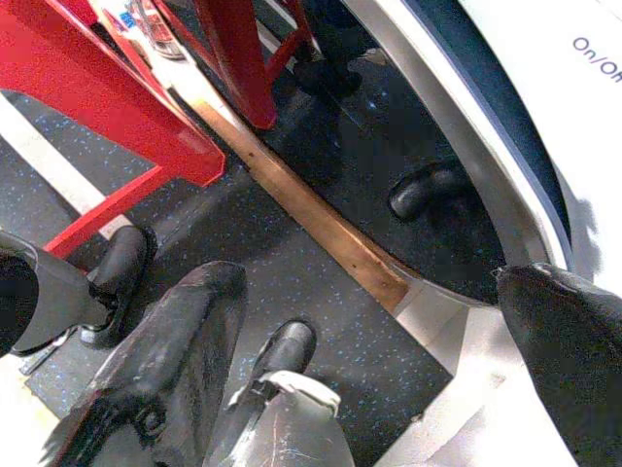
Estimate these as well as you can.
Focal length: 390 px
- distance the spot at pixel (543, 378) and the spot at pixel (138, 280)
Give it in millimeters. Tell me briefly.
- Around 649 mm.
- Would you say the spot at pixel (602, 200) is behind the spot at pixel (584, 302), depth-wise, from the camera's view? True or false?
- true
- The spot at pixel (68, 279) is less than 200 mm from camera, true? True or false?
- false
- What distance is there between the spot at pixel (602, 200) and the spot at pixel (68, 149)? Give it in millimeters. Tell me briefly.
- Close to 757 mm.
